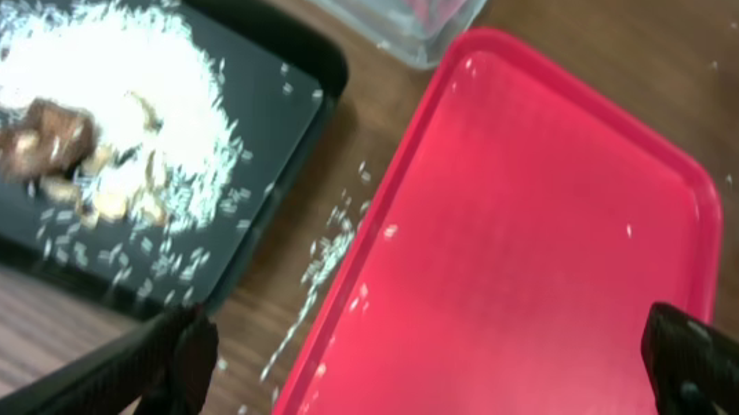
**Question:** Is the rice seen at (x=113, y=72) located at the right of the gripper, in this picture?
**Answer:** Nope

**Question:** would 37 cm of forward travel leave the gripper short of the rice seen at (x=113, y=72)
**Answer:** Nope

